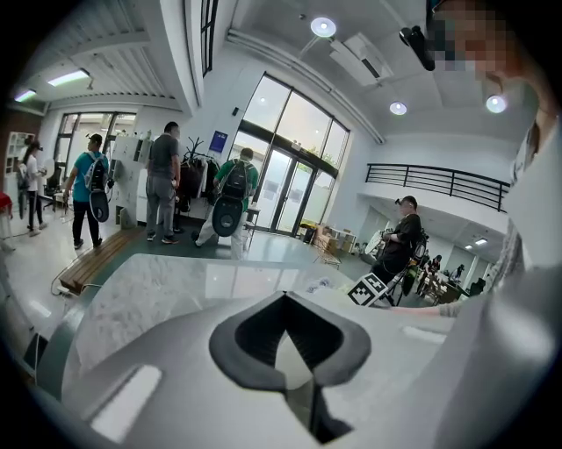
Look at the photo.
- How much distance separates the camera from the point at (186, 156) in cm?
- 203 centimetres.
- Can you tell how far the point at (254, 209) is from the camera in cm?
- 246 centimetres.
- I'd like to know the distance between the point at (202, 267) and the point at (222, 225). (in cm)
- 122 centimetres.
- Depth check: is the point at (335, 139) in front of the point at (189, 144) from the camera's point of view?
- No.
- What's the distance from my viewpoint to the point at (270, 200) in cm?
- 368 centimetres.
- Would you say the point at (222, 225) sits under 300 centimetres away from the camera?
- Yes.
